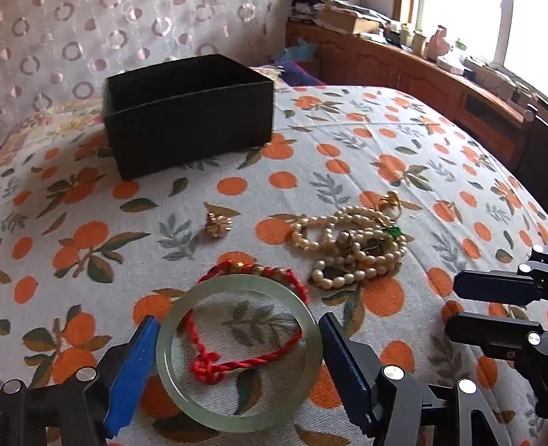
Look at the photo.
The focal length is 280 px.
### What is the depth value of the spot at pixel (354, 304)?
133 mm

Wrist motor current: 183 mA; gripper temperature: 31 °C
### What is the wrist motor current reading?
The wrist motor current is 183 mA.

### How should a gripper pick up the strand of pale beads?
gently, without pulling or snagging it

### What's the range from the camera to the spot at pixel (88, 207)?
166 mm

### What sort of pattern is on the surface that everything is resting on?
orange dots and grey-green leaves

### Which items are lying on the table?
black box, beaded strands, red cord, small gold-coloured piece

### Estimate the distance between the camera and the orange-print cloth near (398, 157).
239 mm

